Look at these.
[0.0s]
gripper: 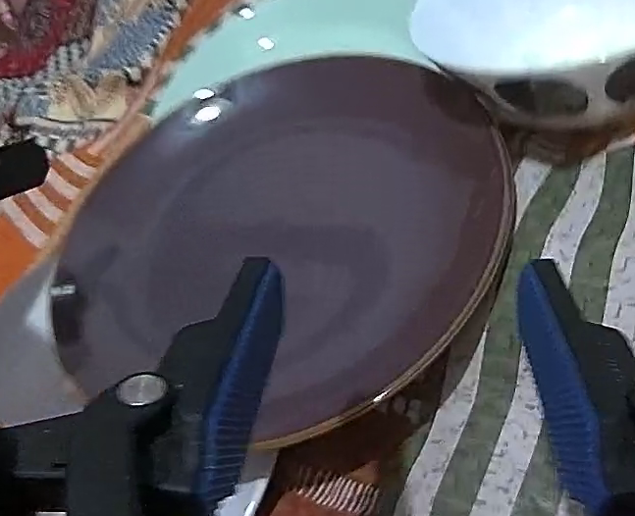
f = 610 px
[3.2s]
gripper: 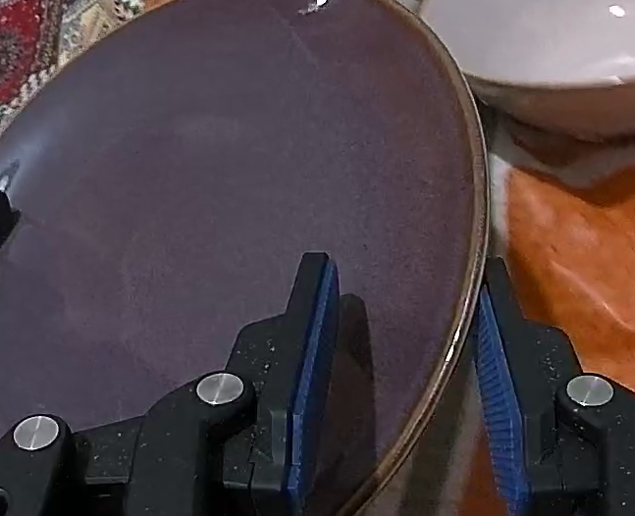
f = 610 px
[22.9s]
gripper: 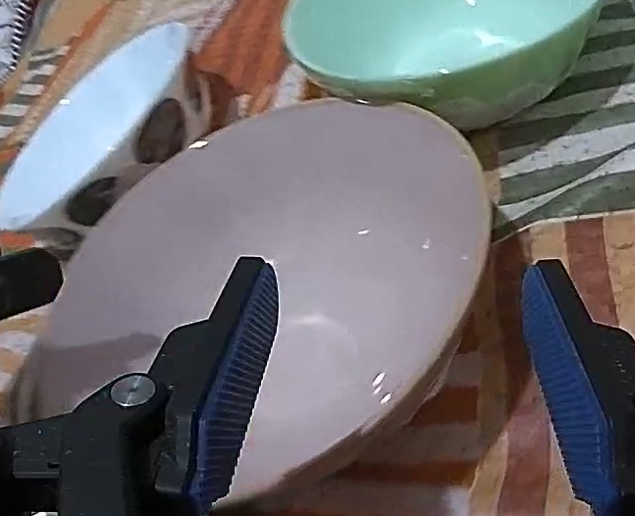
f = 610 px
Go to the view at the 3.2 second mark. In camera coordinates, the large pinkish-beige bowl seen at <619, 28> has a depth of 24.4 centimeters.
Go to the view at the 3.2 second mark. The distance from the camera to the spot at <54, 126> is 21.0 centimeters.
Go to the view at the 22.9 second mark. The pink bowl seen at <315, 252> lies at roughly 22.9 centimeters from the camera.
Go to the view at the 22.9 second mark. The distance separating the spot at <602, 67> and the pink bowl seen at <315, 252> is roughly 14.1 centimeters.
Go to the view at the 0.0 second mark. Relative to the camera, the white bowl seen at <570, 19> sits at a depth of 26.1 centimeters.
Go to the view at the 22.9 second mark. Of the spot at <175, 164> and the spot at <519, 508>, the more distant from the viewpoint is the spot at <175, 164>.
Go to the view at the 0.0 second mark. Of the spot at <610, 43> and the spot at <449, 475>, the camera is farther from the spot at <610, 43>.
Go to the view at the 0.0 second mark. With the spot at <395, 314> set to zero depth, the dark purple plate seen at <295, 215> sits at 4.9 centimeters.
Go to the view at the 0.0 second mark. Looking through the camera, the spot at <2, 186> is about 21.4 centimeters away.
